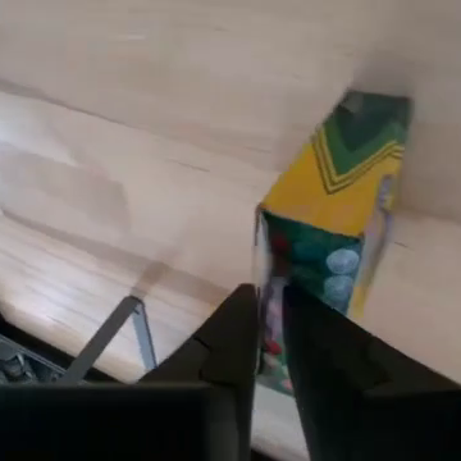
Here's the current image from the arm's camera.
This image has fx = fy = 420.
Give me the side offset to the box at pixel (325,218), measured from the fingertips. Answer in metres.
right: 0.011

